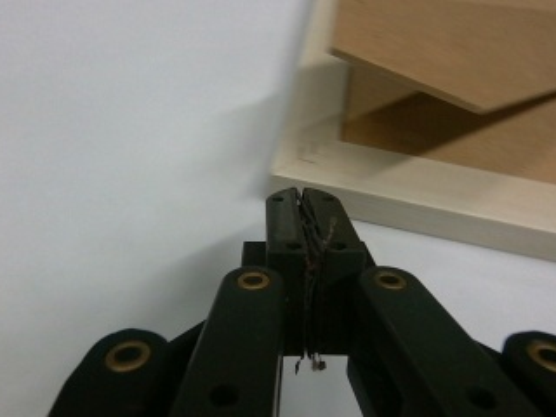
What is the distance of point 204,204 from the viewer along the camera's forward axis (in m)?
0.151

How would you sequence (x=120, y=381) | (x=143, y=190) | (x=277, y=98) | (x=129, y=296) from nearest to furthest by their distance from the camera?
(x=120, y=381) → (x=129, y=296) → (x=143, y=190) → (x=277, y=98)

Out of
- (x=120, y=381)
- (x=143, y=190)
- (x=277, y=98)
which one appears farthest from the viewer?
(x=277, y=98)

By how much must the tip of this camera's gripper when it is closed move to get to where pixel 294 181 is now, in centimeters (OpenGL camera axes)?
(0.1, 1.8, -2.7)

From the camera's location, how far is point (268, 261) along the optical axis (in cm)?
8.1

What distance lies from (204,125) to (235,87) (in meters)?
0.030

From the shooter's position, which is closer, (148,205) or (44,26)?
(148,205)

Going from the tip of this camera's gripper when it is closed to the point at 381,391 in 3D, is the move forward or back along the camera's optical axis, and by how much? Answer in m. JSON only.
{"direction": "back", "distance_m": 0.047}

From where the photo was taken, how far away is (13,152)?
0.513 feet

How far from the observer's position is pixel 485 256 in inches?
5.89

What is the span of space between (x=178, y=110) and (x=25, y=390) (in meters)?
0.124

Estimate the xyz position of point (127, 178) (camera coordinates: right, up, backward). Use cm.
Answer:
(-6.3, 1.3, -15.4)

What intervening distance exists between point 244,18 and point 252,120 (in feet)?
0.265

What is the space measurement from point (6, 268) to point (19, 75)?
10.5cm

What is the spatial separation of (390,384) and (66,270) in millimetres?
116

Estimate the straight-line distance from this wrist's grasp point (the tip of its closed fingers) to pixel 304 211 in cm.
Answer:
1.5

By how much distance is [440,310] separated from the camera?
66 mm

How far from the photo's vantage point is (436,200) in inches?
5.54

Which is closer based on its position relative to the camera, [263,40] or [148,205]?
[148,205]

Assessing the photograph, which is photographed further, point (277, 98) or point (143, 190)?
point (277, 98)

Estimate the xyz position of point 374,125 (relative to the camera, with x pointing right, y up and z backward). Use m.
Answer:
(0.041, 0.036, -0.164)

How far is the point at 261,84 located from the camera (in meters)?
0.190

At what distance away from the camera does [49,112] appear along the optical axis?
0.555 feet

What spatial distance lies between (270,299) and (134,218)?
3.74 inches

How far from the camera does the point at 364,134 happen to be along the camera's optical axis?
161 mm

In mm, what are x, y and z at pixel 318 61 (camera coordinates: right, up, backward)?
(19, 69, -178)

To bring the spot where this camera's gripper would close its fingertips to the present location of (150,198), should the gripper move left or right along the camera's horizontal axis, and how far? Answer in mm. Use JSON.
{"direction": "left", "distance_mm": 57}
